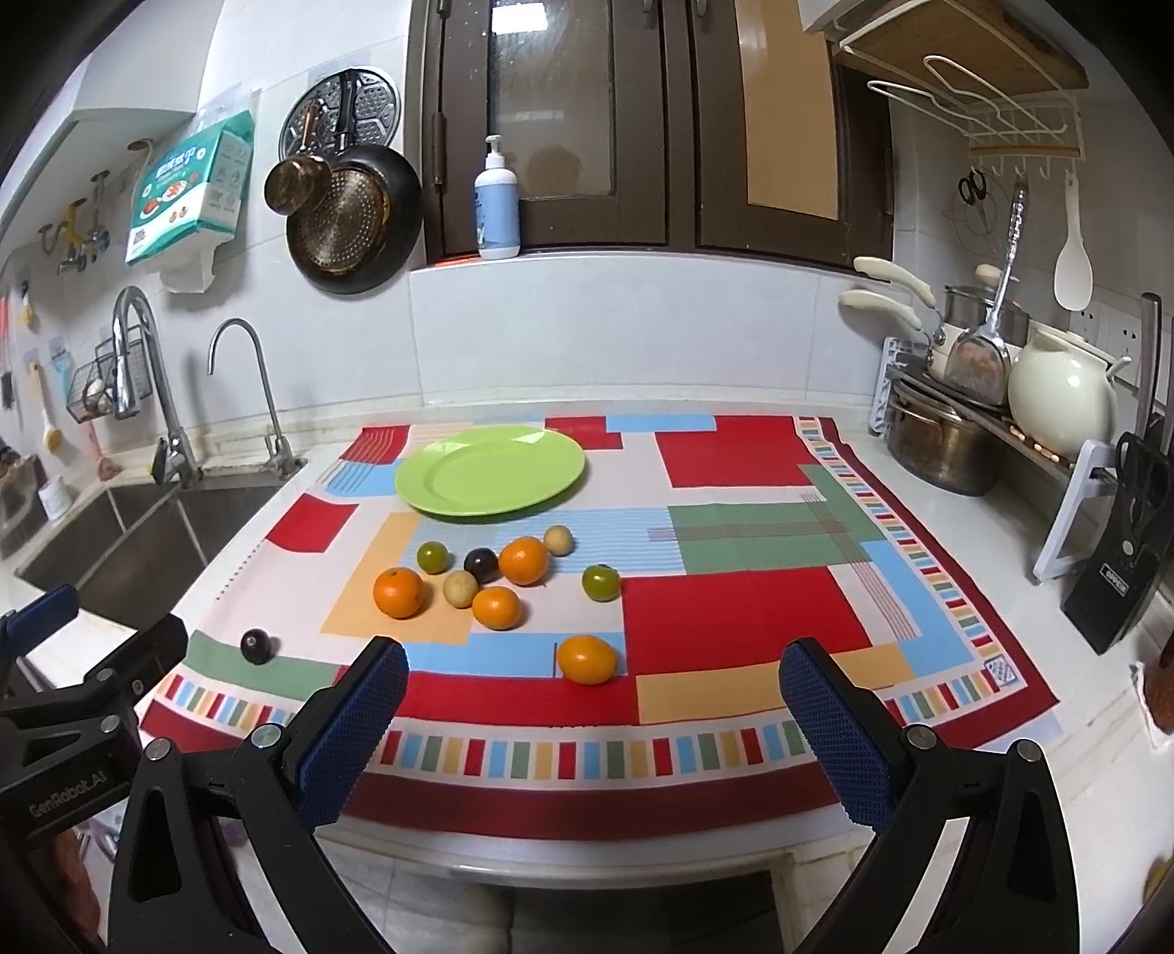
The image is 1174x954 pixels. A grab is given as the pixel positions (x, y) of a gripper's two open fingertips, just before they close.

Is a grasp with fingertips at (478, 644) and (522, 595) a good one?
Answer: Yes

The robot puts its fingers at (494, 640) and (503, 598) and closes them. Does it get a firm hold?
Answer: Yes

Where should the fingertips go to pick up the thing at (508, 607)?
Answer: [[464, 624], [531, 608]]

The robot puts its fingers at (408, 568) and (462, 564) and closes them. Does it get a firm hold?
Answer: Yes

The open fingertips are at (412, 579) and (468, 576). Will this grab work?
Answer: No

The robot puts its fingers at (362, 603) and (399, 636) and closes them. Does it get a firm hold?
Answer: No

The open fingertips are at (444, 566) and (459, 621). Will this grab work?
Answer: No

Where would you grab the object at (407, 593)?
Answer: [[366, 613], [439, 594]]

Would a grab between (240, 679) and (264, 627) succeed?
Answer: Yes

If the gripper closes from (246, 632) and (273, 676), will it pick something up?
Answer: Yes

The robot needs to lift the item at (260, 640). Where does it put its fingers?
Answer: [[255, 675], [274, 630]]

